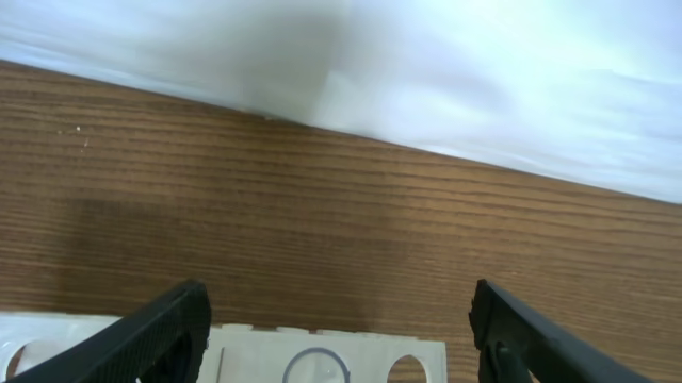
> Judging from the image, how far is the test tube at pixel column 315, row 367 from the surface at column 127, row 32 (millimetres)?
205
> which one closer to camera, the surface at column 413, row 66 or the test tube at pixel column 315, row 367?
test tube at pixel column 315, row 367
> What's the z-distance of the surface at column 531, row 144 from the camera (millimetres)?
258
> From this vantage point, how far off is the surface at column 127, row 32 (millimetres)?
198
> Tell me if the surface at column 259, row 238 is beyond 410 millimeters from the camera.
nope
